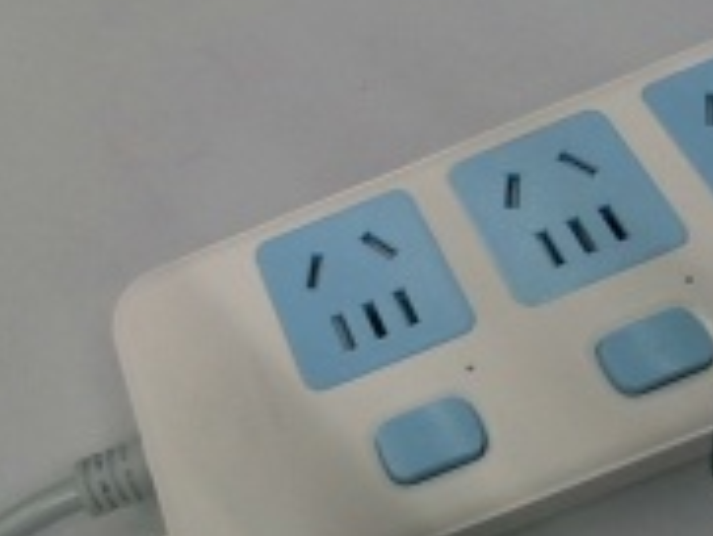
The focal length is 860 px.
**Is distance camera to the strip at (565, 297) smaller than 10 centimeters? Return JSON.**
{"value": false}

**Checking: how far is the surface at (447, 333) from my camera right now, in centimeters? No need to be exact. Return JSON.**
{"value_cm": 16}

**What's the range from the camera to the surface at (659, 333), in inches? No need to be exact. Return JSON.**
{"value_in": 6}

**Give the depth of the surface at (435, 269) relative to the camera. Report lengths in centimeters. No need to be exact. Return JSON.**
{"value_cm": 17}

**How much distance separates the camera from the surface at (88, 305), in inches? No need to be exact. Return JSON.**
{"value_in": 8}

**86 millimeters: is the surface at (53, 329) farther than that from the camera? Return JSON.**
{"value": true}

